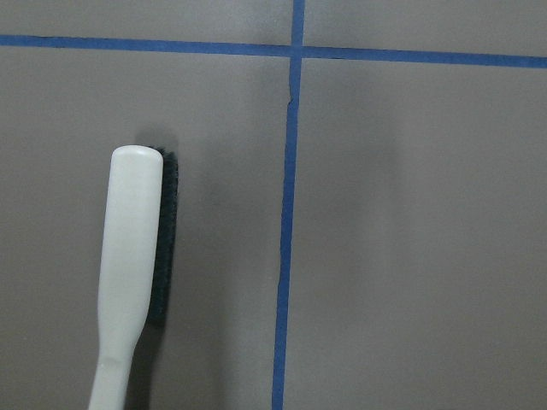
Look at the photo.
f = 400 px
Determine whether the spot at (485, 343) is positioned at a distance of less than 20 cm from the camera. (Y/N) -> N
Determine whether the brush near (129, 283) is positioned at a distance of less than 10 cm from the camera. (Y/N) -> N
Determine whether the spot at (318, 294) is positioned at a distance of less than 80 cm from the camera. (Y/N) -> Y
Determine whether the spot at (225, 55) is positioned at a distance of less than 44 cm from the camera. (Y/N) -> Y
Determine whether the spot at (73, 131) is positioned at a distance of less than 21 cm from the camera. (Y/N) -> N
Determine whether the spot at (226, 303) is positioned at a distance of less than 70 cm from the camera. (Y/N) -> Y
